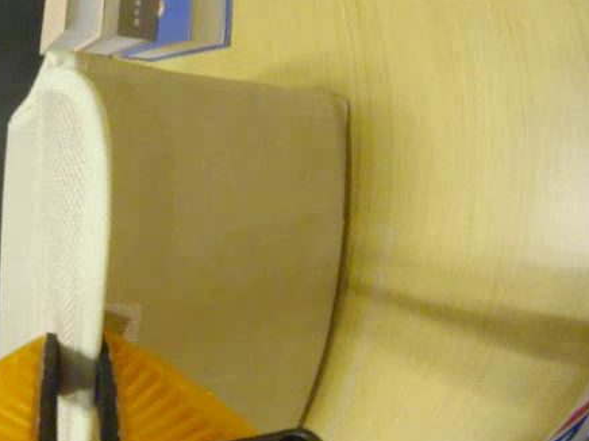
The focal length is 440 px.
How much distance separates the camera from the box at (237, 232)? Roughly is fine. Answer: Somewhere near 19 cm.
depth from camera for pixel (158, 134)
Roughly is fine. Answer: 16 cm.
How far from the camera would you say pixel (437, 97) is? Roughly is fine. Answer: 21 cm or so.
quick q: pixel (247, 174) under 10 cm from the cam? Answer: No
What's the z-distance of pixel (430, 33) from the camera? Roughly is fine. Answer: 21 cm from the camera.
